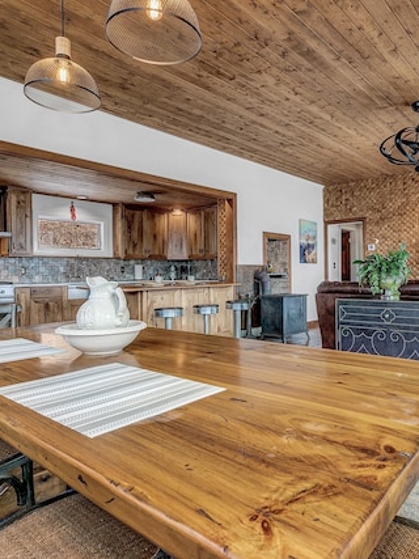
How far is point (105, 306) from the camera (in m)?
1.424
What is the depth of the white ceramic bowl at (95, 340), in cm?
133.4
